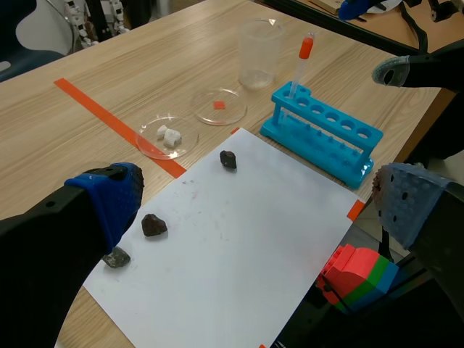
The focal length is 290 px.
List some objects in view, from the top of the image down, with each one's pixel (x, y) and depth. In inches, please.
test tube: [259, 41], 17.7 in
red square piece: [218, 104], 19.0 in
clear petri dish: [220, 106], 19.0 in
white rock: [160, 133], 16.6 in
white rock: [172, 138], 16.3 in
clear petri dish: [147, 142], 16.6 in
blue test tube rack: [341, 144], 16.2 in
dark rock: [228, 158], 15.2 in
dark rock: [151, 225], 12.5 in
white paper sheet: [225, 255], 12.5 in
dark rock: [117, 258], 11.6 in

